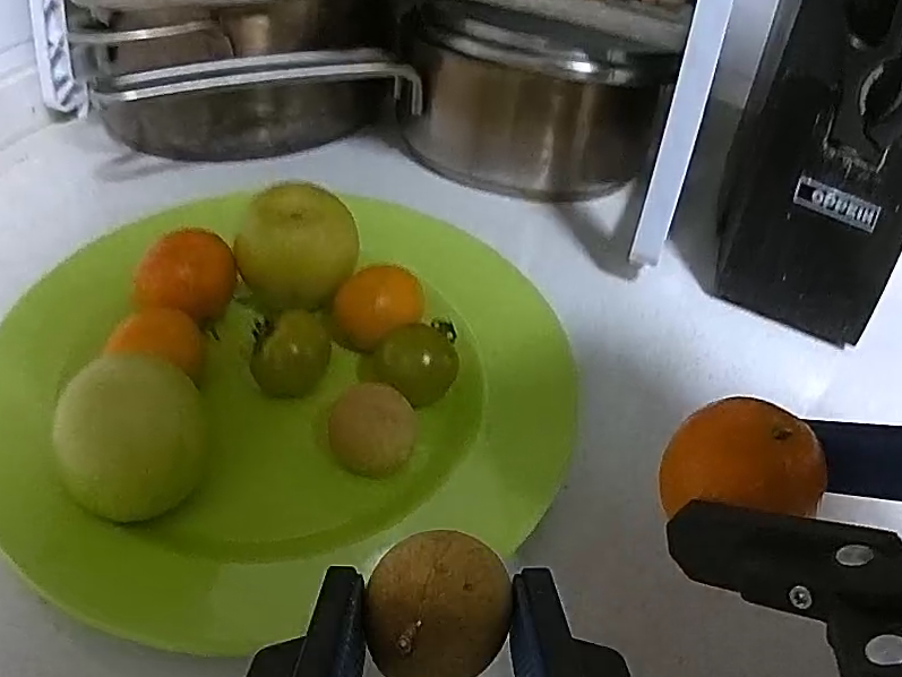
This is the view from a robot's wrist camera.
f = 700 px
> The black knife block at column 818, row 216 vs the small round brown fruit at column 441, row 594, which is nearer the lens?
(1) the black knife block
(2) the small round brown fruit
2
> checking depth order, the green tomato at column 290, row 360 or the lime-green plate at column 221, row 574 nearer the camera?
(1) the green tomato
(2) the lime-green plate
2
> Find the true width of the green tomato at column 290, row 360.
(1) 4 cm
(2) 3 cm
2
